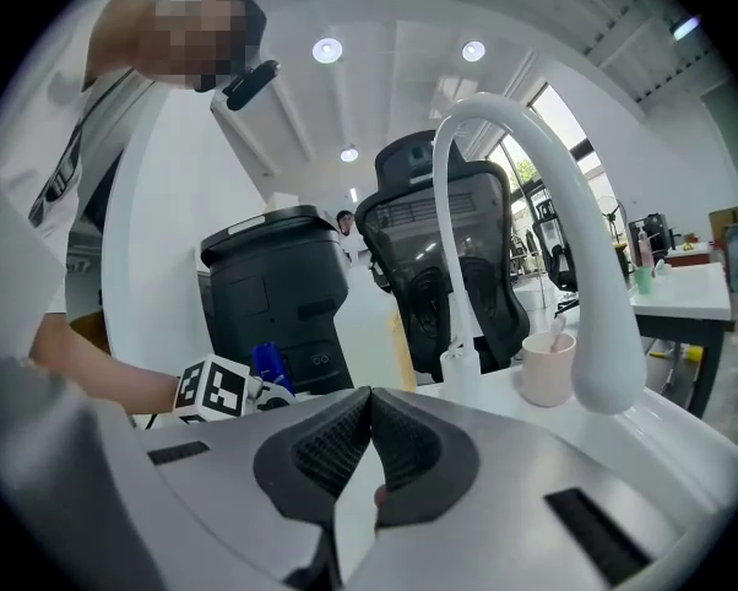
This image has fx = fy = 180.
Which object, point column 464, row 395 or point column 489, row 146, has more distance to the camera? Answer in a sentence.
Measured from the camera, the farther of point column 464, row 395 and point column 489, row 146 is point column 489, row 146.
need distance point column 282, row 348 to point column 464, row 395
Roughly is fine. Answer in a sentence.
Point column 282, row 348 and point column 464, row 395 sit about 527 millimetres from each other.
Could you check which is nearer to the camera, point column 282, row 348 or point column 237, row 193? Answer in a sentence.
Between point column 282, row 348 and point column 237, row 193, the one more in the foreground is point column 282, row 348.
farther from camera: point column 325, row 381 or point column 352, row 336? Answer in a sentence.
Measured from the camera, the farther of point column 325, row 381 and point column 352, row 336 is point column 325, row 381.
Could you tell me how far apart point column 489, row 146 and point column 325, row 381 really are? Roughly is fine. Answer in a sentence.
Measured in 3D, the distance from point column 489, row 146 to point column 325, row 381 is 7488 millimetres.
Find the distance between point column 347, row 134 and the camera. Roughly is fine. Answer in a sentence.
Judging by eye, point column 347, row 134 is 4884 millimetres from the camera.
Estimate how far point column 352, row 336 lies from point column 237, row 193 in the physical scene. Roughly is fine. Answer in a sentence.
A string stretched from point column 237, row 193 to point column 352, row 336 would measure 3173 millimetres.
